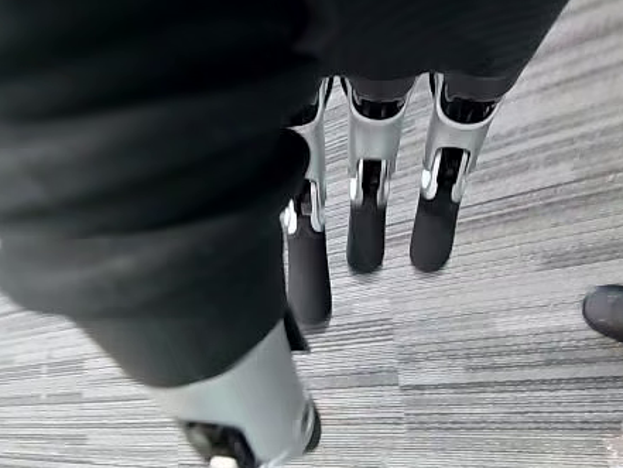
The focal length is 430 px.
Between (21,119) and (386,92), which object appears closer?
(21,119)

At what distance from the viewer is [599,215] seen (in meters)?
0.499

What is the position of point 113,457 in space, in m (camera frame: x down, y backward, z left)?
(0.479, -0.941, 0.423)

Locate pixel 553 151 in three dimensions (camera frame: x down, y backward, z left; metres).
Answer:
(-0.106, -0.533, -0.312)

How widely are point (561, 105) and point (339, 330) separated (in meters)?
0.449

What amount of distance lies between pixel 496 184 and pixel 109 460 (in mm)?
963

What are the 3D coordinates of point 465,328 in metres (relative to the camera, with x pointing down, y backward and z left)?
(0.130, -0.575, -0.212)

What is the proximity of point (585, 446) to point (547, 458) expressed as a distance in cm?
4.7

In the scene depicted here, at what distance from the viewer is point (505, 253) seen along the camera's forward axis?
0.554 m

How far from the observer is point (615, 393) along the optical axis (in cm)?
48.0

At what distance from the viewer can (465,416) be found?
0.564m

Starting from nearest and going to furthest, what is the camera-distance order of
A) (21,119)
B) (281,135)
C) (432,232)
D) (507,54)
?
(21,119) → (281,135) → (507,54) → (432,232)

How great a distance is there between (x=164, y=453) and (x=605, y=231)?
859mm

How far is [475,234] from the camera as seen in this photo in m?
0.577

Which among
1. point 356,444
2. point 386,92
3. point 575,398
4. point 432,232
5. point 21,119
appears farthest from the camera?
point 356,444

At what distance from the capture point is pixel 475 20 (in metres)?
0.076

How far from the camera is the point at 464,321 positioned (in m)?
0.577

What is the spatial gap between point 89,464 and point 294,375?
1137 mm

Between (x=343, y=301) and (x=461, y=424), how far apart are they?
242mm

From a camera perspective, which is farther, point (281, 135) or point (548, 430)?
point (548, 430)

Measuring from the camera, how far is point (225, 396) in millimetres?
72

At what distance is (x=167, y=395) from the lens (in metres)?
0.071
